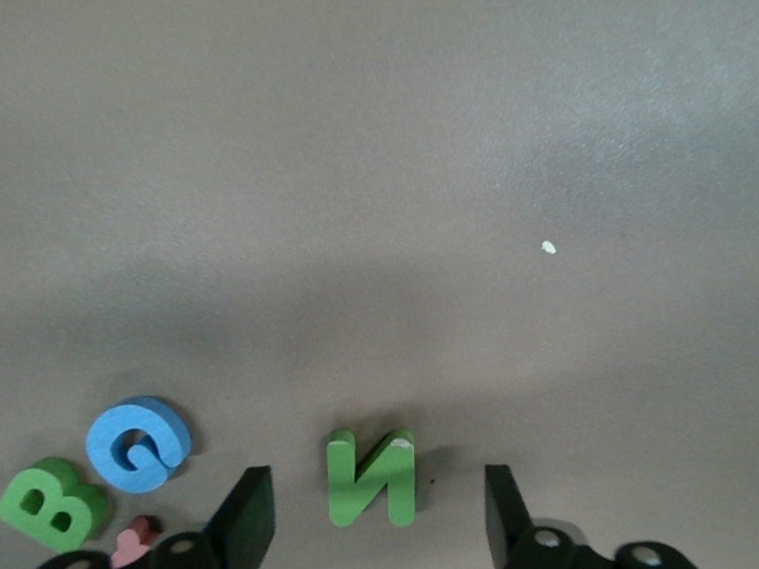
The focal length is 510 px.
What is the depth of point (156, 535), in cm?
18.5
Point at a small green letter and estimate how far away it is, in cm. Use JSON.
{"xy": [389, 466], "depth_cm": 17.2}
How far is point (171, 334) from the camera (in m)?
0.174
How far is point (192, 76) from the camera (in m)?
0.160
